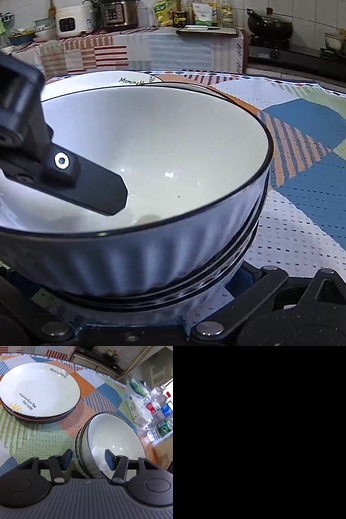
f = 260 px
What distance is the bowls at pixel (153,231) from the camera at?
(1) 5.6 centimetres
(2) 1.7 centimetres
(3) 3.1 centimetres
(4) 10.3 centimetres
(1) 5.6 centimetres
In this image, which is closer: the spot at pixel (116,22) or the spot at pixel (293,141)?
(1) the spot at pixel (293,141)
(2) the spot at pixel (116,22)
(1) the spot at pixel (293,141)
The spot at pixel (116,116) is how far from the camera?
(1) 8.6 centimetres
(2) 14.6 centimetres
(2) 14.6 centimetres
